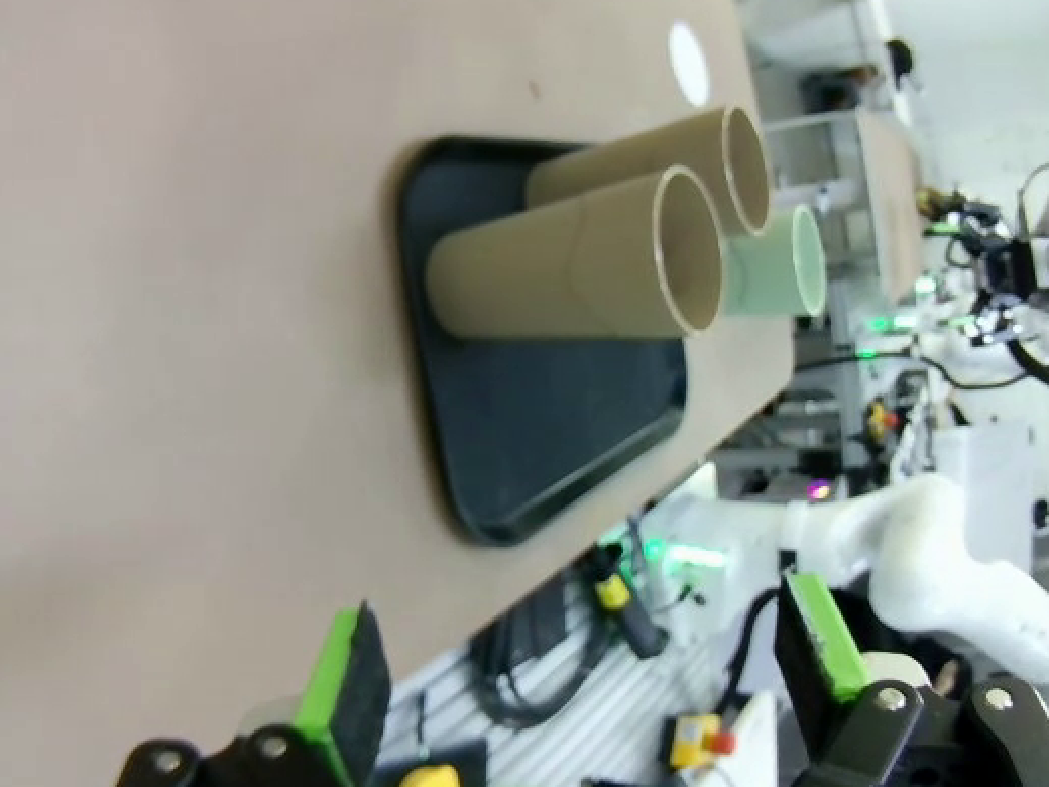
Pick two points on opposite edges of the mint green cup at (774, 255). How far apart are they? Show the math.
True size ≈ 7.8 cm
Opposite edges: (774, 212), (774, 313)
Apparent size = 313 − 212 = 101 px
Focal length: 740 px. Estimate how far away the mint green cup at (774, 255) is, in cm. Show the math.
Depth = focal length × true size / apparent size = 740 × 7.8 / 101 = 57.1 cm
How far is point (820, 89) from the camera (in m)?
4.43
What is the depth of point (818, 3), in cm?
341.2
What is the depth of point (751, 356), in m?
0.88
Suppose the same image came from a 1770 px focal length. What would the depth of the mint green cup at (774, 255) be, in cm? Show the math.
Depth = focal length × true size / apparent size = 1770 × 7.8 / 101 = 136.7 cm
